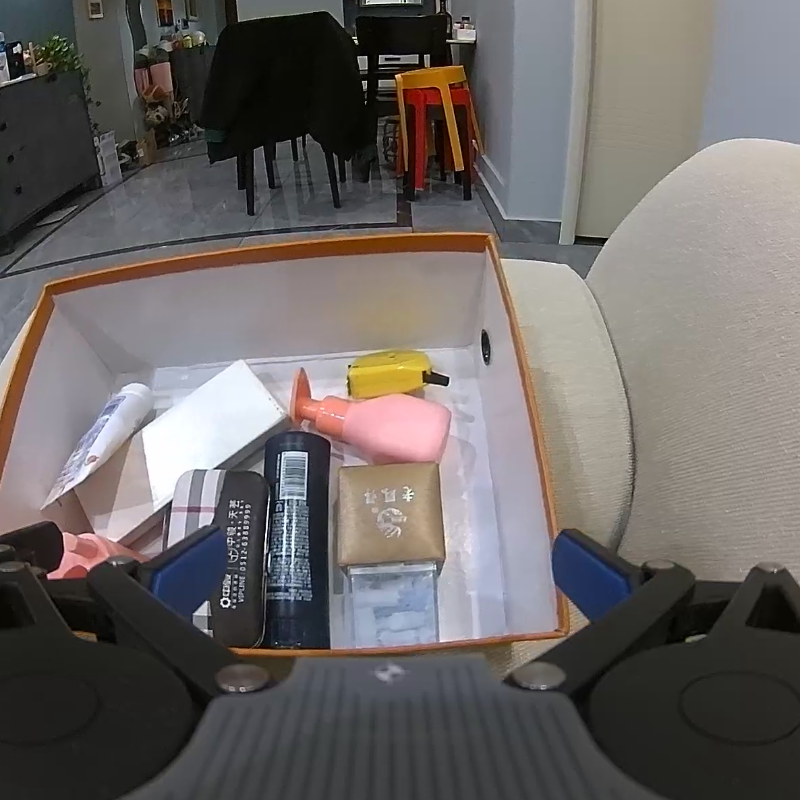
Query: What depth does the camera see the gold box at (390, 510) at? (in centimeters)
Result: 26.7 centimeters from the camera.
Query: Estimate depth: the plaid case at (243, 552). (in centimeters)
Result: 26.1 centimeters from the camera.
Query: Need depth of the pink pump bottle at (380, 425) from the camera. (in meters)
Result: Maybe 0.298 meters.
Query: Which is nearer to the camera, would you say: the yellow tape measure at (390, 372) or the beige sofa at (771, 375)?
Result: Looks like the beige sofa.
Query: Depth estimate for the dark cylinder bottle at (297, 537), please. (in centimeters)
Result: Close to 27.6 centimeters.
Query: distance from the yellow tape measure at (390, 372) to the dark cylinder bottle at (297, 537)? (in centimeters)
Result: They're about 11.4 centimeters apart.
